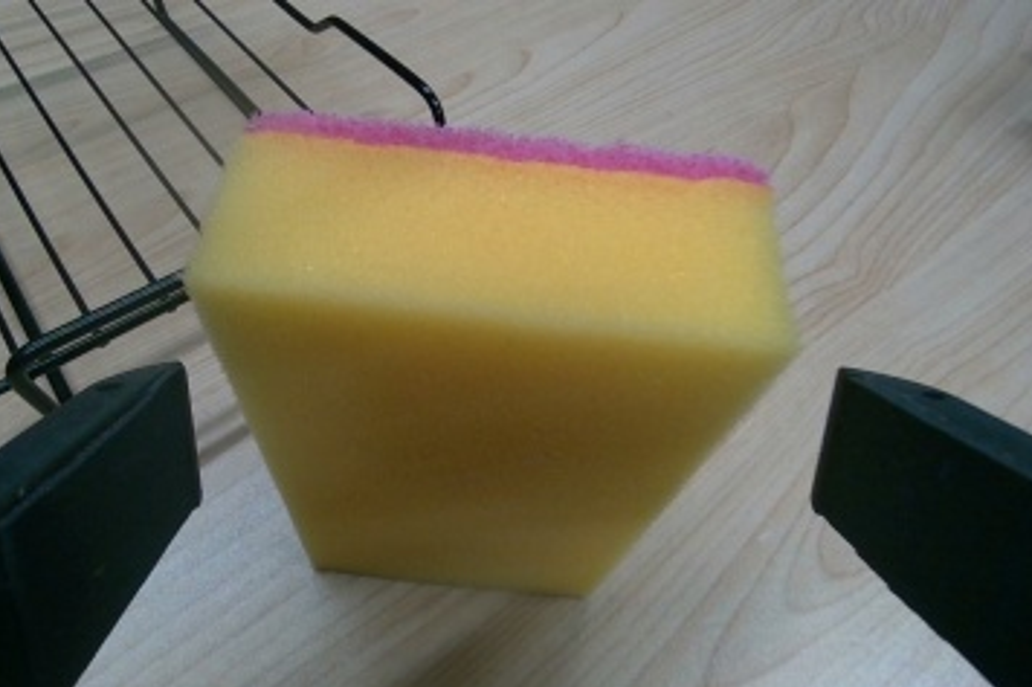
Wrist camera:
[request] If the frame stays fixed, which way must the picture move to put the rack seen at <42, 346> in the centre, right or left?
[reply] Right.
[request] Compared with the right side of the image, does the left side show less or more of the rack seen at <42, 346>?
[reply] More.
